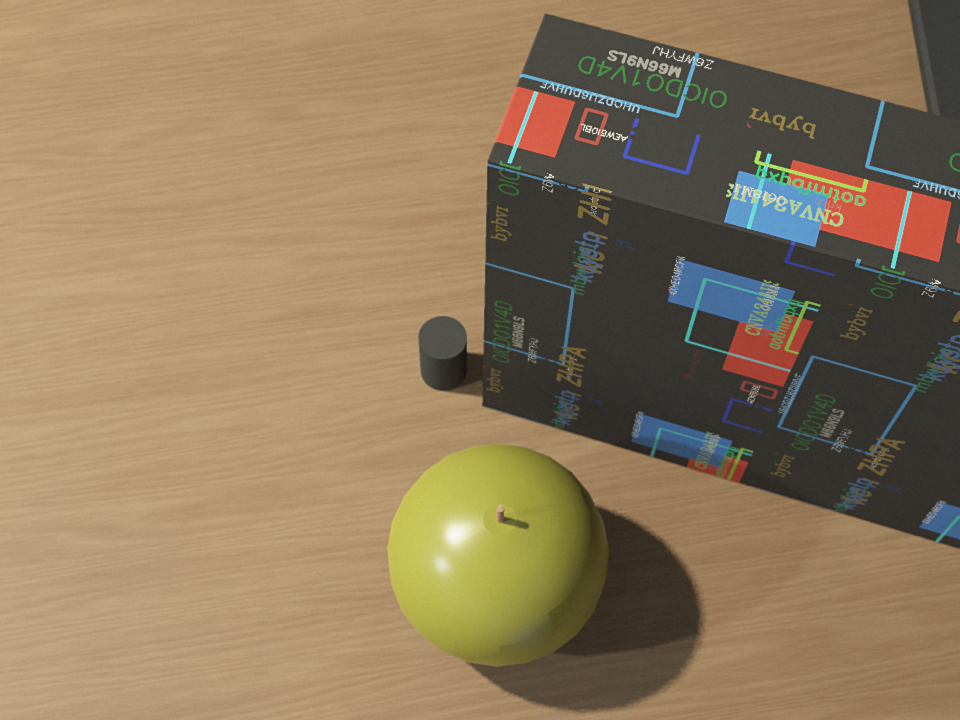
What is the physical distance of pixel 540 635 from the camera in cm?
47.6

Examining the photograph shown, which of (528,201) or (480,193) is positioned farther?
(480,193)

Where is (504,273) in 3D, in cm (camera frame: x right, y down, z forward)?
(0.8, -2.8, 46.9)

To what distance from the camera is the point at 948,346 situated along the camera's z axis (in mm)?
423

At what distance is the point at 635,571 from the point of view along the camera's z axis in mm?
538

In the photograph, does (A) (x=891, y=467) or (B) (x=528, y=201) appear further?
(A) (x=891, y=467)

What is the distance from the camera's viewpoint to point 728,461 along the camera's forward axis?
540 mm

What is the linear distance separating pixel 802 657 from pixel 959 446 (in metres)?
0.10

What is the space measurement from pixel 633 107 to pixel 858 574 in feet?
0.71

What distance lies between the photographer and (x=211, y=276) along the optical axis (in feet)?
1.95

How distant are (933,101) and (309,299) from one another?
0.940 ft

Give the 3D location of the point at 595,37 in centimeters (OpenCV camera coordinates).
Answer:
(3.5, -9.8, 43.4)

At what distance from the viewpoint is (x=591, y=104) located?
42.3 centimetres

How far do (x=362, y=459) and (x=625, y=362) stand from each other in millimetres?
121

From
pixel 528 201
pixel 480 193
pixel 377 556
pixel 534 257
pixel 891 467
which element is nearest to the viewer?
pixel 528 201

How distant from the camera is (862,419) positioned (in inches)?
18.83

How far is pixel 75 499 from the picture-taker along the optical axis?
1.802 feet

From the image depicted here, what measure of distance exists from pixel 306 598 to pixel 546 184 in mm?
201

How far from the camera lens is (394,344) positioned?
580 millimetres

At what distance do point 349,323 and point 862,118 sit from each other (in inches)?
9.45

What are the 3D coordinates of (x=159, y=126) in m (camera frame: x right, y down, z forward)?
(-0.141, -0.103, 0.628)

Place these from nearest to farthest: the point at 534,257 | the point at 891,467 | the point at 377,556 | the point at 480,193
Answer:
the point at 534,257, the point at 891,467, the point at 377,556, the point at 480,193

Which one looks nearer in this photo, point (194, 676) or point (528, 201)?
point (528, 201)
